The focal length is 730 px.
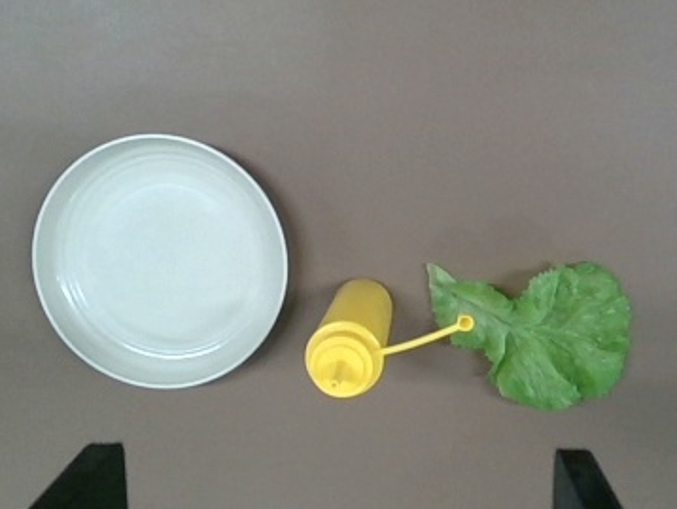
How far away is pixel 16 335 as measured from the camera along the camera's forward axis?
0.623 meters

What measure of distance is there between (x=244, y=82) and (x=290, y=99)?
0.123 ft

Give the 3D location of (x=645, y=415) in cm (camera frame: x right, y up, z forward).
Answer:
(24.7, -12.9, 57.9)

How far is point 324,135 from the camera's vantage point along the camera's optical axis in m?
0.565

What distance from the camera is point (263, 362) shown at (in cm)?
60.4

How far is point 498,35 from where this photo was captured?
1.762 ft

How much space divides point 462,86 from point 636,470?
1.114ft

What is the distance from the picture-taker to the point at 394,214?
0.571 meters

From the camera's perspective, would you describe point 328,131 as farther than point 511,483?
No

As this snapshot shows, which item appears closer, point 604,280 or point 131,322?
point 604,280

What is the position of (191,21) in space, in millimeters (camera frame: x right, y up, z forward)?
(-112, 179, 560)

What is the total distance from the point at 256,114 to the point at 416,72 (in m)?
0.128

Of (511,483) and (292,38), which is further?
(511,483)

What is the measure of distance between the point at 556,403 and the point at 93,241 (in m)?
0.382

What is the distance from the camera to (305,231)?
58.1 centimetres

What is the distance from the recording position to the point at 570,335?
21.98 inches

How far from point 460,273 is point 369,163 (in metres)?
0.112

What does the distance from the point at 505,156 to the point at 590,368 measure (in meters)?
0.177

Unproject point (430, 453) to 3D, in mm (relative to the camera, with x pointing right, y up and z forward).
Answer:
(75, -161, 604)

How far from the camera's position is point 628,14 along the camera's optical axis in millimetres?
524

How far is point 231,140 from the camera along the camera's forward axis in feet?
1.884
